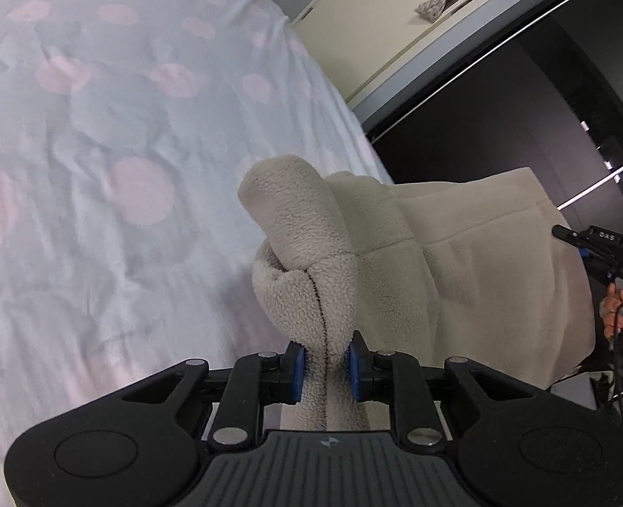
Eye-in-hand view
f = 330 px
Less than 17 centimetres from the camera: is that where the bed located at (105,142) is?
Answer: nope
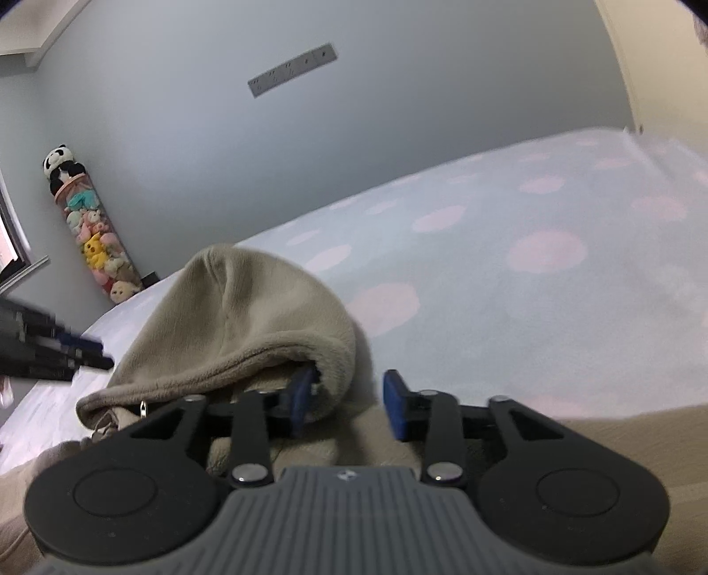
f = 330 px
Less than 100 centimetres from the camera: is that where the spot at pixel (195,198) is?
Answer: nope
